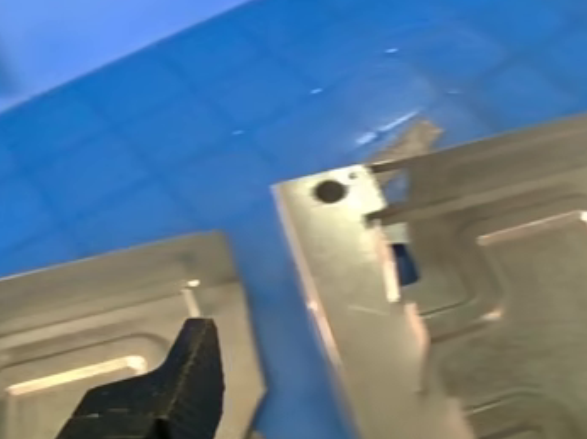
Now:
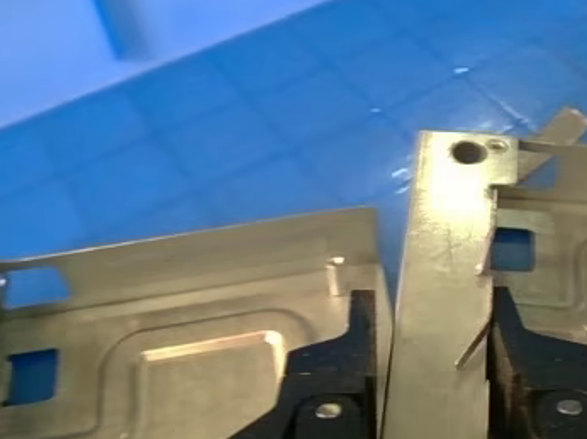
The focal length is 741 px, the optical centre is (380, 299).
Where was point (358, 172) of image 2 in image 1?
[223, 194]
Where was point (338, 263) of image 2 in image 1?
[194, 286]
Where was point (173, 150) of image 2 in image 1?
[43, 183]
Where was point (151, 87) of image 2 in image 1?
[21, 121]
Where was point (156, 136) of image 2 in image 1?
[26, 170]
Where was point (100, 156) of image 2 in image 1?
out of view
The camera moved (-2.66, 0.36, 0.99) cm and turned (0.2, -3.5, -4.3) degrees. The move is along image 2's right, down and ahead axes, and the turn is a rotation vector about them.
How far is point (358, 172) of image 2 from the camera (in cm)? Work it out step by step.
In image 1: (223, 194)
Lens distortion: small
Without the rotation = (223, 194) rotated by (-0.2, 3.5, 4.3) degrees = (278, 188)
Shift in x = 278 - 358 = -80 px
Pixels from centre = 278 - 380 = -102 px
Depth = (focal length * move right - pixels from centre * move ahead) / shift = (741 * (-2.66) - (-102) * 0.99) / (-80) = (-1971.06 - (-100.98)) / (-80) = -1870.08 / (-80) = 23.4 cm
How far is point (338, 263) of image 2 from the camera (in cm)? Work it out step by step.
In image 1: (194, 286)
Lens distortion: small
Without the rotation = (194, 286) rotated by (-0.2, 3.5, 4.3) degrees = (243, 277)
Shift in x = 243 - 338 = -95 px
Pixels from centre = 243 - 380 = -137 px
Depth = (focal length * move right - pixels from centre * move ahead) / shift = (741 * (-2.66) - (-137) * 0.99) / (-95) = (-1971.06 - (-135.63)) / (-95) = -1835.43 / (-95) = 19.3 cm
